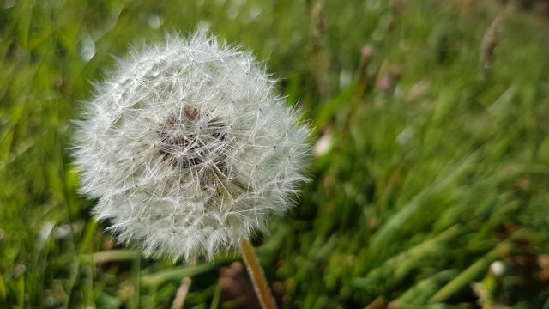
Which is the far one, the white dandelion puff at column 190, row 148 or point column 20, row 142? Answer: Point column 20, row 142 lies farther out.
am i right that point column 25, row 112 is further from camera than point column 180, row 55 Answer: Yes
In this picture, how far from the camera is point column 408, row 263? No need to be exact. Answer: Estimated at 8 inches.
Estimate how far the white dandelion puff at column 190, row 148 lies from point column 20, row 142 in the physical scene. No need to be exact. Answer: It's about 3 inches.
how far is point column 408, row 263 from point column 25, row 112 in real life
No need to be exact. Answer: Roughly 4 inches.
